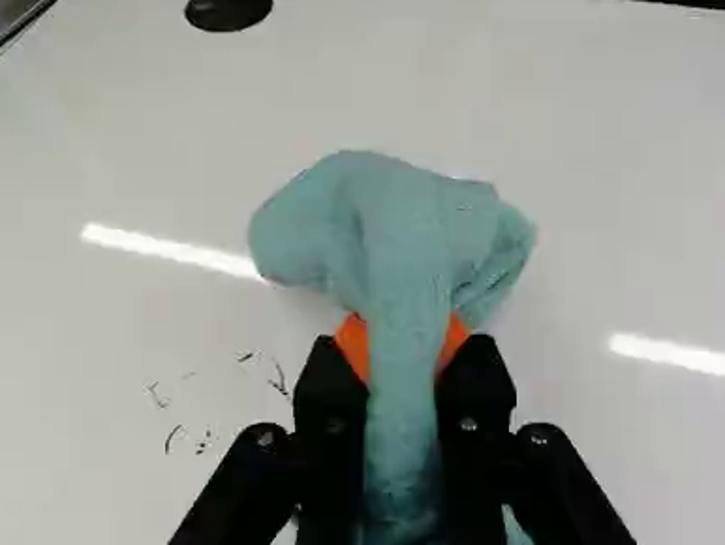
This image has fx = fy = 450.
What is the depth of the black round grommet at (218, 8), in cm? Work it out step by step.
Real size ≈ 9.0 cm
Endpoints: (185, 8), (271, 8)
Apparent size = 271 − 185 = 86 px
Distance from the camera = focal length × real size / apparent size = 450 × 9.0 / 86 = 47.1 cm
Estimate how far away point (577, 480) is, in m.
0.11
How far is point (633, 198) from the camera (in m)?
0.34
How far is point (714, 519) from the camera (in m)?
0.23
